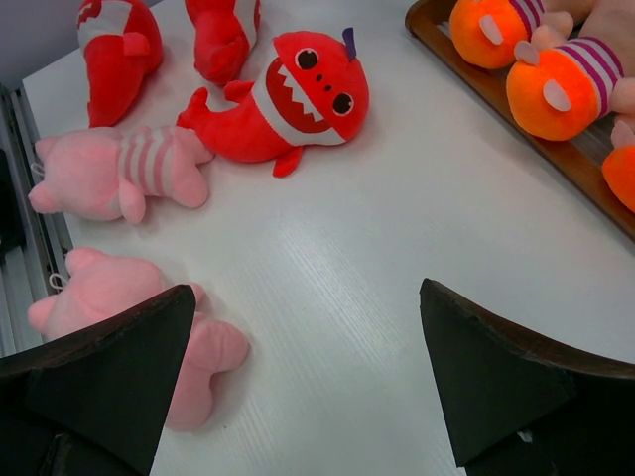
Vertical direction in the photo, the pink striped toy at pixel column 102, row 173 to the red shark at pixel column 310, row 98: up.
Moving the red shark at pixel column 310, row 98 over to the orange-footed striped doll at pixel column 566, row 83 requires a horizontal shift in the frame to the right.
Along the image's vertical axis, the pink striped toy at pixel column 102, row 173 is displaced from the orange-footed striped doll at pixel column 566, row 83 in this direction: down.
Carrying the red shark at pixel column 310, row 98 to the pink striped toy at pixel column 102, row 173 means a horizontal move to the left in the frame.
